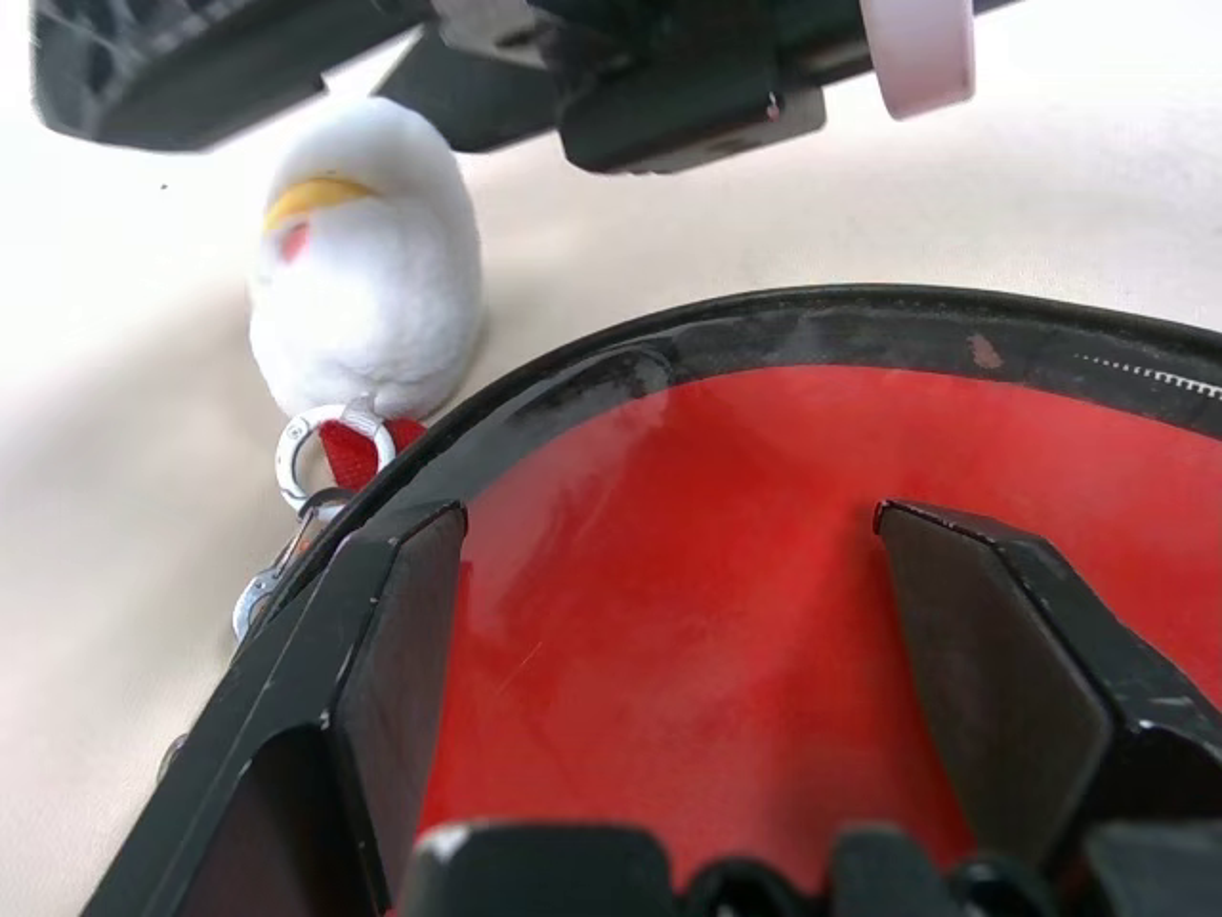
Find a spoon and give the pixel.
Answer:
I can't spot any spoon.
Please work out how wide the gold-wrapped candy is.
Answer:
The camera can't see the gold-wrapped candy from here.
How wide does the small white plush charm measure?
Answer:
0.041 m
